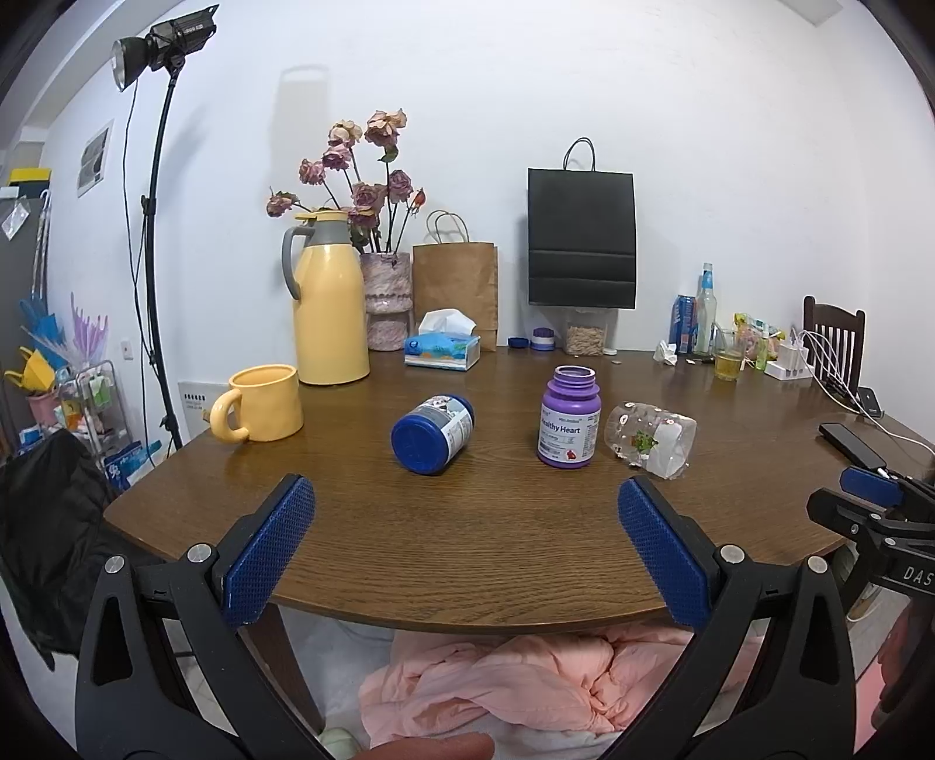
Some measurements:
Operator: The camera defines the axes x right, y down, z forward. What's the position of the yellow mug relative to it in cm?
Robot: (-24.2, 2.6, 38.8)
